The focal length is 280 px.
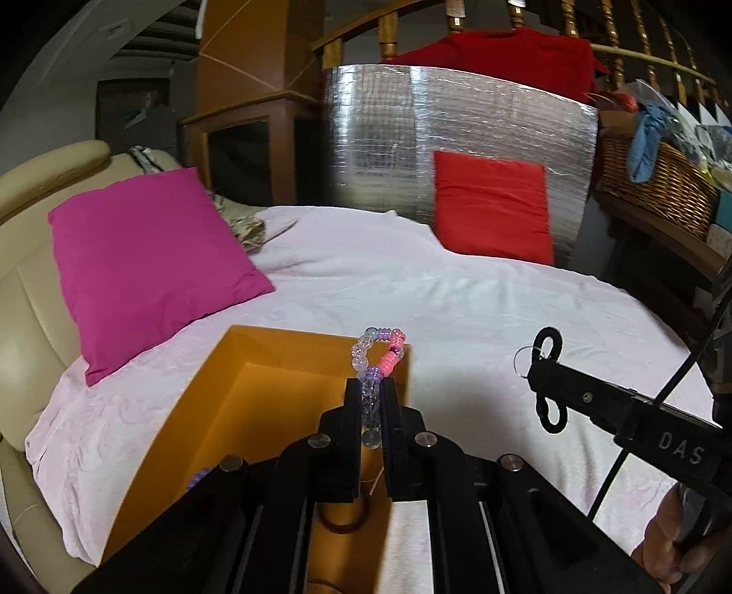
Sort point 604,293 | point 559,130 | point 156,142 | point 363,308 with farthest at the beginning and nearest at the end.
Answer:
point 156,142 → point 559,130 → point 604,293 → point 363,308

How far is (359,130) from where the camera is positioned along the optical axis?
855 mm

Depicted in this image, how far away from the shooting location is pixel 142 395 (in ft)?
0.90

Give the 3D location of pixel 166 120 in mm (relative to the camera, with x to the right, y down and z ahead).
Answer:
(-2967, -2871, 2624)

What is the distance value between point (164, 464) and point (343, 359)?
210 mm

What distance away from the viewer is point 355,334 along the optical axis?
1.260ft

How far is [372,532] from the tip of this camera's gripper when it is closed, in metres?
0.14

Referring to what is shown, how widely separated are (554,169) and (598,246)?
39.6 centimetres

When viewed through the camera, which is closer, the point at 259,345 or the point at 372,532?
the point at 372,532

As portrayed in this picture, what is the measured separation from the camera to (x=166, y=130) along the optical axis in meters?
2.71

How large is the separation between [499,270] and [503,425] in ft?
1.37

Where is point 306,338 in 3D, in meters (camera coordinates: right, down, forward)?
(-0.060, 0.026, 0.280)

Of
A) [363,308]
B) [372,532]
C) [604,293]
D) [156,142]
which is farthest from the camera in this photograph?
[156,142]

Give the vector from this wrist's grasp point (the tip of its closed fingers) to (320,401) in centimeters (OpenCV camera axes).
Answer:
(-4.6, 5.7, 15.0)

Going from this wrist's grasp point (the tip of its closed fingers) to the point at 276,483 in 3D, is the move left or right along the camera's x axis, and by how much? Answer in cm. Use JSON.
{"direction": "left", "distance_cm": 2.2}

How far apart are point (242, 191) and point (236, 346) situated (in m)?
0.78

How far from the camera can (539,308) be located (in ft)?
1.46

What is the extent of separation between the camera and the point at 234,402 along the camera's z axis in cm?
27.4

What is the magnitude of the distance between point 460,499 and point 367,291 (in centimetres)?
45.9

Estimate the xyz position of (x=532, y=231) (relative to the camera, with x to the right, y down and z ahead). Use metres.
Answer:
(0.517, -0.251, 0.731)

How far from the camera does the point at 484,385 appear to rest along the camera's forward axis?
0.30 m

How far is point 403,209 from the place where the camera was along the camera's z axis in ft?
3.29

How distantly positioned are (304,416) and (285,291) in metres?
0.30

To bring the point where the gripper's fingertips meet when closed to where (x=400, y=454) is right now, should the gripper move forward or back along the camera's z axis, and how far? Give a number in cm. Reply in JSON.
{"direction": "back", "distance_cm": 5.7}

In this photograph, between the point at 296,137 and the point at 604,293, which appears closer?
the point at 604,293

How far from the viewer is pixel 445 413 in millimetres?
276

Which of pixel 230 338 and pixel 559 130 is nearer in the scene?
pixel 230 338
